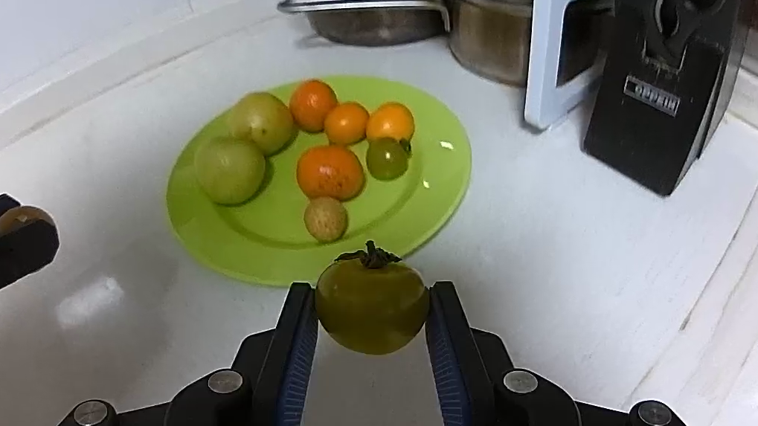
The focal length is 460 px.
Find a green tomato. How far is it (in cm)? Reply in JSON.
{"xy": [370, 299], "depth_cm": 10.8}
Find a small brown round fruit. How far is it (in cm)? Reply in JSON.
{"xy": [325, 218], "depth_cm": 26.9}
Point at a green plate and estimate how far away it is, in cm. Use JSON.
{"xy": [259, 242], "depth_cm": 27.9}
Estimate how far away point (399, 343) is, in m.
0.111
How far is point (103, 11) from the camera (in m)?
0.458
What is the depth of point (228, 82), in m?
0.465
